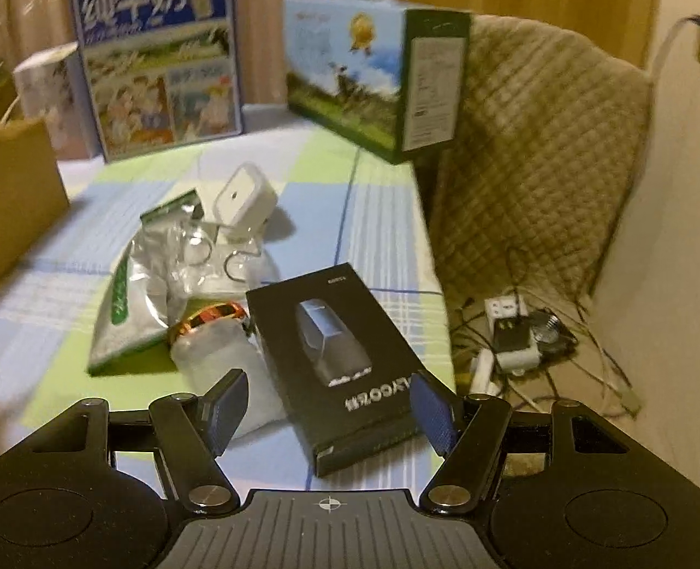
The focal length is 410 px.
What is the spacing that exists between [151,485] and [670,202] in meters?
0.806

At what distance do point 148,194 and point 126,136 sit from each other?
0.460 ft

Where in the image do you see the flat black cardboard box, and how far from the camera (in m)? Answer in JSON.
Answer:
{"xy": [335, 361], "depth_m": 0.231}

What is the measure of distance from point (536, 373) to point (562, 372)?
5.6cm

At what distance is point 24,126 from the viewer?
341mm

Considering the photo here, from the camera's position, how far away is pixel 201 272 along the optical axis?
322mm

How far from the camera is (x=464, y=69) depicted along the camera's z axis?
473 mm

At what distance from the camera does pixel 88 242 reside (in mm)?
382

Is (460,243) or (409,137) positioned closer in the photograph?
(409,137)

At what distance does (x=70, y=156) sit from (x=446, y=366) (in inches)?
24.89

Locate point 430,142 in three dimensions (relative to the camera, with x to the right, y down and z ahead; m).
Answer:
(0.109, -0.190, 0.518)

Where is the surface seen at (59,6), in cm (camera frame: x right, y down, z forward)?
(-121.4, -118.5, 108.6)

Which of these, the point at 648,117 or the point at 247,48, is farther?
the point at 247,48

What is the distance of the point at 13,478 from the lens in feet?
0.152

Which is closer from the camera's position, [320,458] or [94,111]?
[320,458]

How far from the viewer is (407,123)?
475 millimetres

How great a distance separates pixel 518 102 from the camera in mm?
581

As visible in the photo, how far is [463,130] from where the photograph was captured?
61.8cm
